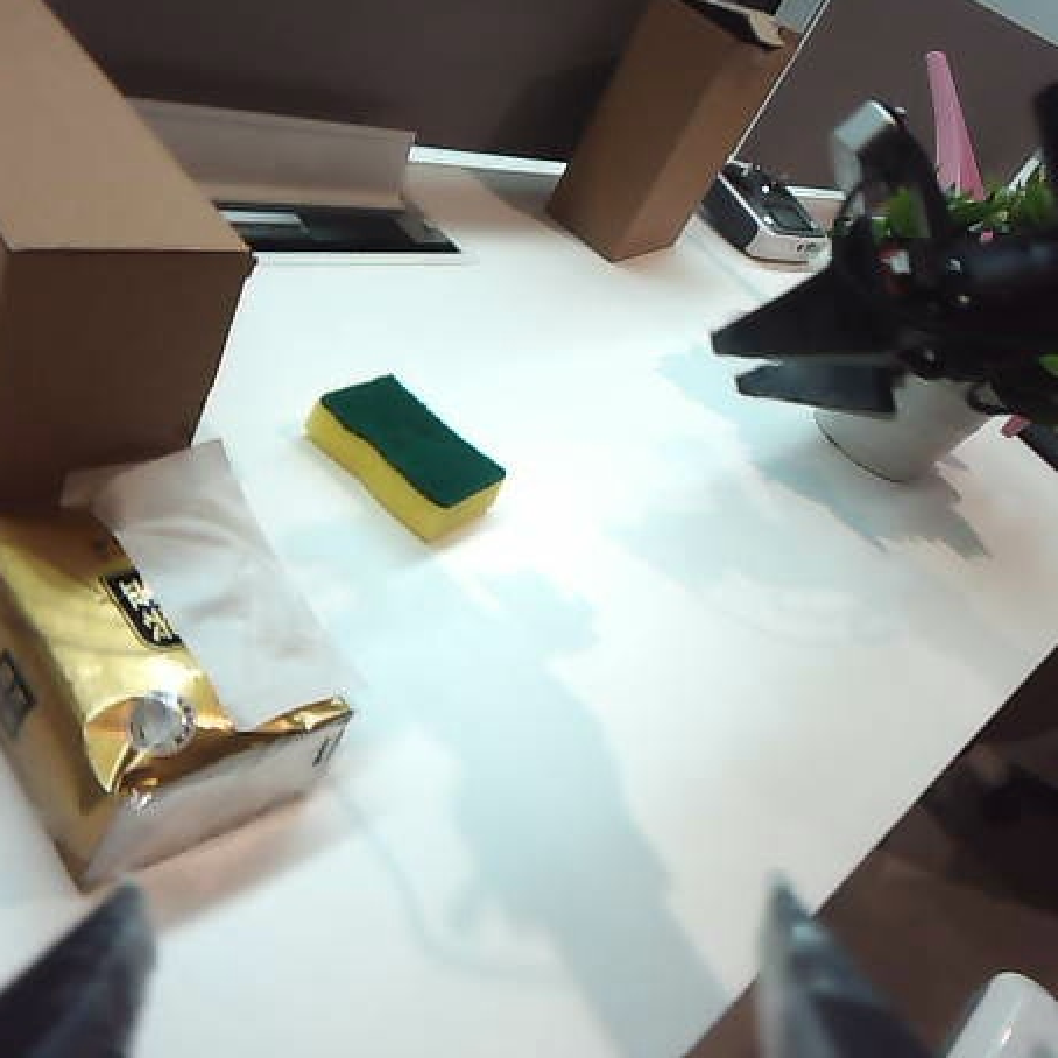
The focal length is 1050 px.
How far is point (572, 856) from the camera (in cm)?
48.6
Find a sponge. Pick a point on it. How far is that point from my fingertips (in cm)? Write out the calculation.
Where the fingertips would meet: pixel (452, 925), depth ≈ 9.5 cm
Sponge: pixel (425, 474), depth ≈ 60.2 cm
Ahead = object depth − fingertip depth = 60.2 − 9.5 = 50.7 cm
Right of the fingertips ≈ -6.5 cm
Down from the fingertips ≈ -5.4 cm
Total distance = √(ahead² + right² + down²) = √(50.7² + (-6.5)² + (-5.4)²) = 51.4 cm
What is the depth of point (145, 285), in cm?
38.0
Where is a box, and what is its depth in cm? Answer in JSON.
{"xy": [19, 278], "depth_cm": 34.6}
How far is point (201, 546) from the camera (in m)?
0.432
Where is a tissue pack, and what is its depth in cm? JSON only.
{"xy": [129, 756], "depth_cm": 35.6}
